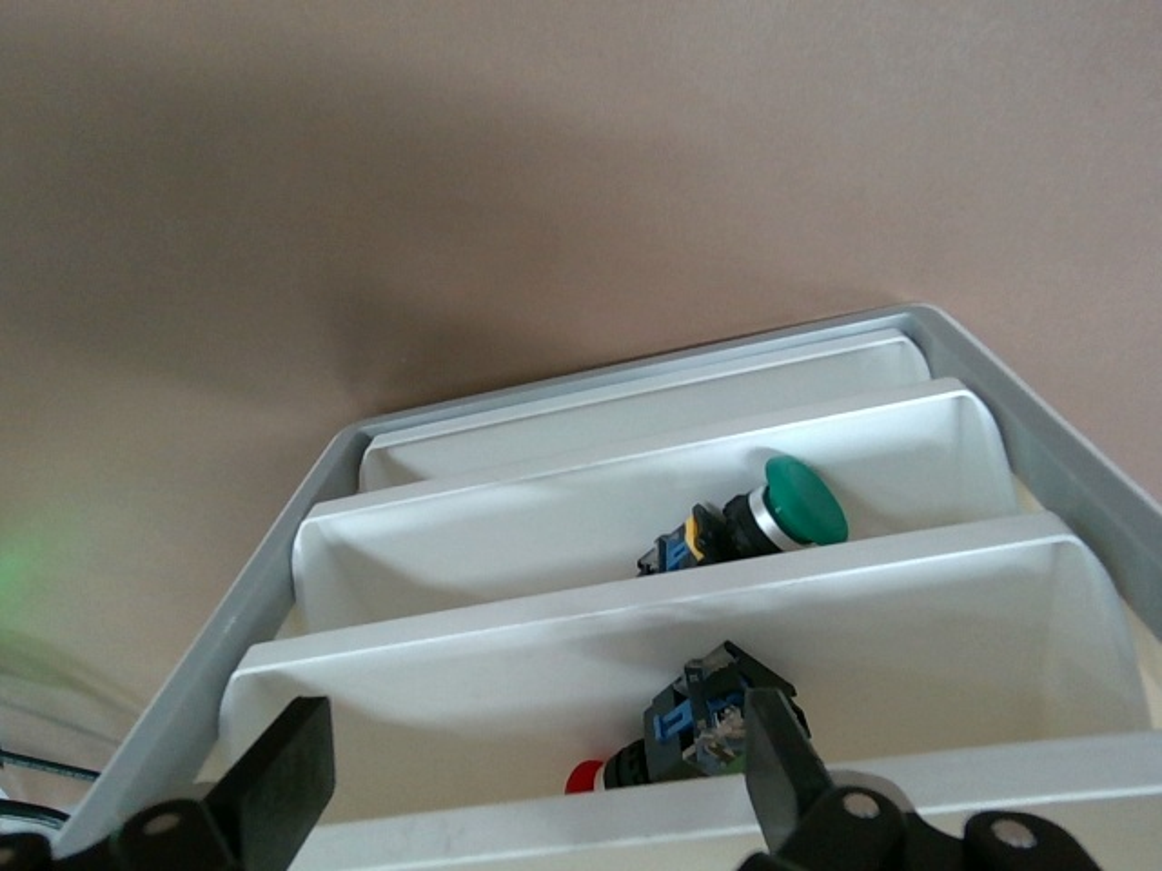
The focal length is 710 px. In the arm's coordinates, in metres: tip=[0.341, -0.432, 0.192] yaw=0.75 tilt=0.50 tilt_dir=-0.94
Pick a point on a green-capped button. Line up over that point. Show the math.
Green-capped button: pixel (774, 512)
Spot straight below the gripper: (588, 341)
Gap right in the image ≈ 0.070 m
Gap up in the image ≈ -0.013 m
Image right, in the arm's axes = (cos(yaw), sin(yaw)) = (cos(0.75), sin(0.75)) = (0.732, 0.682)
Image up, in the arm's axes = (-sin(yaw), cos(yaw)) = (-0.682, 0.732)
Move = gap right × image right + gap up × image up = 0.070 × (0.732, 0.682) + (-0.013) × (-0.682, 0.732) = (0.060, 0.038) m
New position = tip + move = (0.341, -0.432) + (0.060, 0.038) = (0.401, -0.394) m
Length of the move = √(0.060² + 0.038²) = 0.071 m
Lined up before the move (within 0.02 m)? 0.071 ≥ 0.02, so no
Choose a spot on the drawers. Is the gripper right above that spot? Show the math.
Drawers: pixel (547, 528)
Spot straight below the gripper: (588, 341)
Gap right in the image ≈ -0.012 m
Gap up in the image ≈ -0.039 m
Image right, in the arm's axes = (cos(yaw), sin(yaw)) = (cos(0.75), sin(0.75)) = (0.732, 0.682)
Image up, in the arm's axes = (-sin(yaw), cos(yaw)) = (-0.682, 0.732)
Move = gap right × image right + gap up × image up = -0.012 × (0.732, 0.682) + (-0.039) × (-0.682, 0.732) = (0.018, -0.037) m
New position = tip + move = (0.341, -0.432) + (0.018, -0.037) = (0.359, -0.469) m
Length of the move = √(0.018² + (-0.037)²) = 0.041 m
Lined up (within 0.02 m)? 0.041 ≥ 0.02, so no
